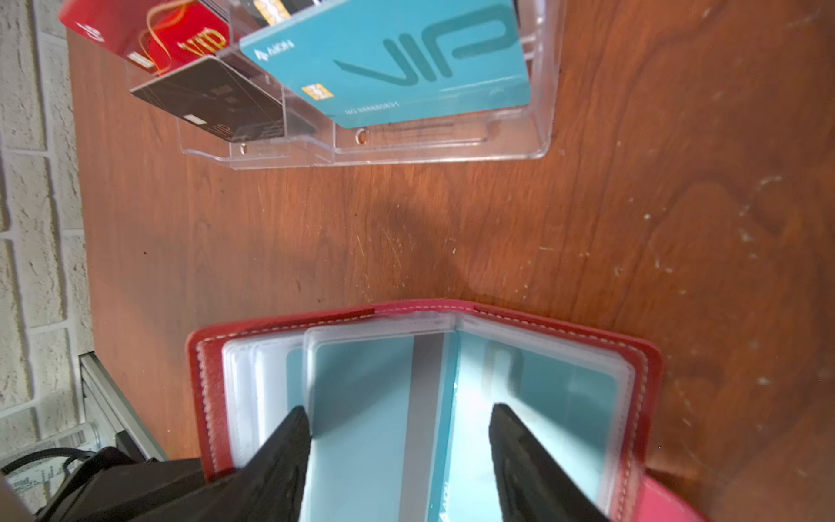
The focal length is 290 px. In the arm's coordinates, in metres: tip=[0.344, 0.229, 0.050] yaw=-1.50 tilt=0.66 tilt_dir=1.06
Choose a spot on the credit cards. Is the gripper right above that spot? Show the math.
Credit cards: at (361, 407)
Going straight down, the gripper lands at: (448, 365)
Error right in the image ≈ -0.012 m
Error up in the image ≈ 0.004 m
Image right, in the arm's axes = (cos(yaw), sin(yaw)) = (cos(-1.50), sin(-1.50)) = (0.071, -0.997)
Image up, in the arm's axes = (-sin(yaw), cos(yaw)) = (0.997, 0.071)
Move = error right × image right + error up × image up = -0.012 × (0.071, -0.997) + 0.004 × (0.997, 0.071) = (0.003, 0.012) m
Target = tip + move = (0.344, 0.229) + (0.003, 0.012) = (0.347, 0.241) m
Length of the move = √(0.003² + 0.012²) = 0.012 m
Lined up (within 0.02 m)? 0.012 < 0.02, so yes
